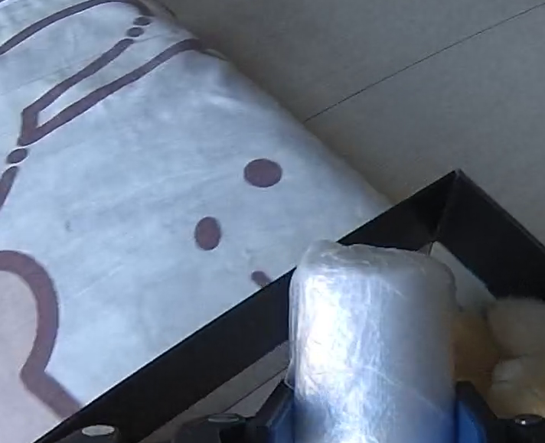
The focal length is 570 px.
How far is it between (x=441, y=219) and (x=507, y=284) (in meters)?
0.04

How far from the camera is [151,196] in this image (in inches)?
11.28

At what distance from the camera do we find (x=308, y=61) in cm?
61.1

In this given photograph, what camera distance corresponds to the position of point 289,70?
0.60m

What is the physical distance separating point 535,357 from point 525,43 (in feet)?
1.88

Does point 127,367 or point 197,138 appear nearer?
point 127,367

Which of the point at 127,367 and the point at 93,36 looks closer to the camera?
the point at 127,367

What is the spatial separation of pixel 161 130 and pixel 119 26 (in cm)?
12.0

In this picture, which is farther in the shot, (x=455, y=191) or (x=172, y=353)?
(x=455, y=191)

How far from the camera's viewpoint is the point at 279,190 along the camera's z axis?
287 millimetres

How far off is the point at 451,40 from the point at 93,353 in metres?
0.55

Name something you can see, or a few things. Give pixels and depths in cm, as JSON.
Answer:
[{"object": "plastic-wrapped roll", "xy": [371, 377], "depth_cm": 11.9}]

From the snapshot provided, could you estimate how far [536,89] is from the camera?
1.884ft

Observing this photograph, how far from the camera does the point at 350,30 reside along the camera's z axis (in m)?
0.64

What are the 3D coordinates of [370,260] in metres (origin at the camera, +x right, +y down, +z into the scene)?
(0.022, 0.009, 0.127)

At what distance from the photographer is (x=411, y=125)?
54.6 cm

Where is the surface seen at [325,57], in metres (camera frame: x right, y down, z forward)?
(0.055, -0.182, 0.615)

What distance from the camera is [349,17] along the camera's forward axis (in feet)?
2.16
